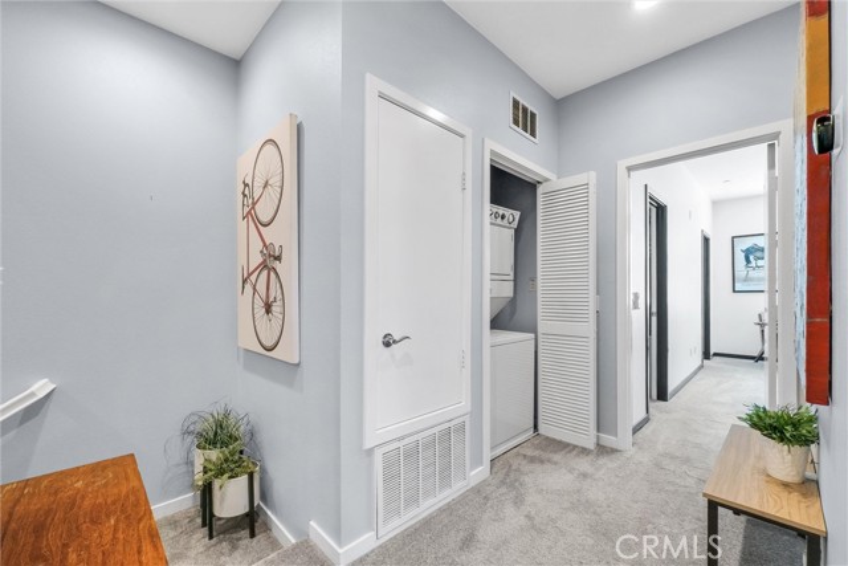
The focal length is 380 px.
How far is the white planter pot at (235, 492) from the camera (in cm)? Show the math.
Edges: (257, 468), (215, 516)
Actual size ≈ 34.2 cm
Size in pixels = √((257 − 215)² + (516 − 468)²) = 64 px
Depth = focal length × actual size / size in pixels = 380 × 34.2 / 64 = 203.1 cm
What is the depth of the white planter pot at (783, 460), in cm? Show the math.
Edges: (763, 460), (809, 460)
Actual size ≈ 17.4 cm
Size in pixels = 809 − 763 = 46 px
Depth = focal length × actual size / size in pixels = 380 × 17.4 / 46 = 143.7 cm
